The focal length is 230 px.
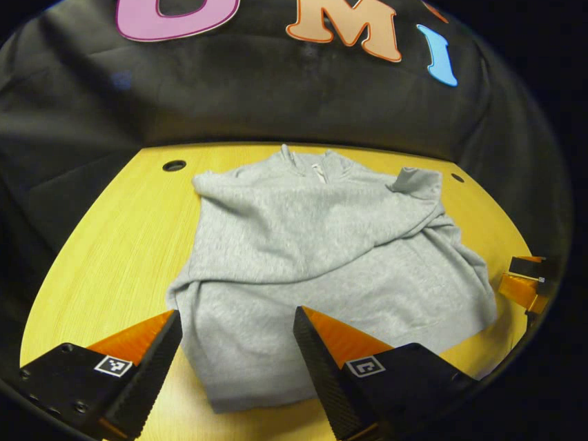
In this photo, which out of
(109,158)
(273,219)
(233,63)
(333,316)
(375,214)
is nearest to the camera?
(333,316)

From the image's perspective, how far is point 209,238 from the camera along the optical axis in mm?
248

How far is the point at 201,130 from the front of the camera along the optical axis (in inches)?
18.61

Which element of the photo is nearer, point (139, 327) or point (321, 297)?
point (139, 327)

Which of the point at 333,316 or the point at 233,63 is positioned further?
the point at 233,63

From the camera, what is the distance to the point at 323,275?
0.25m

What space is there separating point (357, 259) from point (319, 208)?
3.47 inches

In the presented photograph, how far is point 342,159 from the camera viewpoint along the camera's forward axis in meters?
0.45

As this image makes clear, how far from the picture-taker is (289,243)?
0.24 metres

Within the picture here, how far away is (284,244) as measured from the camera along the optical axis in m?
0.24

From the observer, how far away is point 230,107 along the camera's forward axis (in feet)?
1.46

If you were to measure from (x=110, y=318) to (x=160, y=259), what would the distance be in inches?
4.17

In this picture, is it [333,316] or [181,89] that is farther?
[181,89]

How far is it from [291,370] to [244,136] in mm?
551

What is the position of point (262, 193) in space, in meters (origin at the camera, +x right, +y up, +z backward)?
(-0.037, 0.037, -0.261)

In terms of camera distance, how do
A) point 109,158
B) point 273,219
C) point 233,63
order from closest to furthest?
1. point 273,219
2. point 233,63
3. point 109,158

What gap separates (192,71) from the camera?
1.124 ft

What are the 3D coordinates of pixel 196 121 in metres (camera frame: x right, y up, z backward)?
(-0.223, 0.279, -0.449)

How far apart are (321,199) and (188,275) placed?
193 mm

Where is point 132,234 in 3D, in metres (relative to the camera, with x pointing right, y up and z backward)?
(-0.224, -0.024, -0.250)

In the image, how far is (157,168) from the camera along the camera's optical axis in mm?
398

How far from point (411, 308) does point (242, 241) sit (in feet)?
0.75

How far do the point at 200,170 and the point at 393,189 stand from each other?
1.226 feet
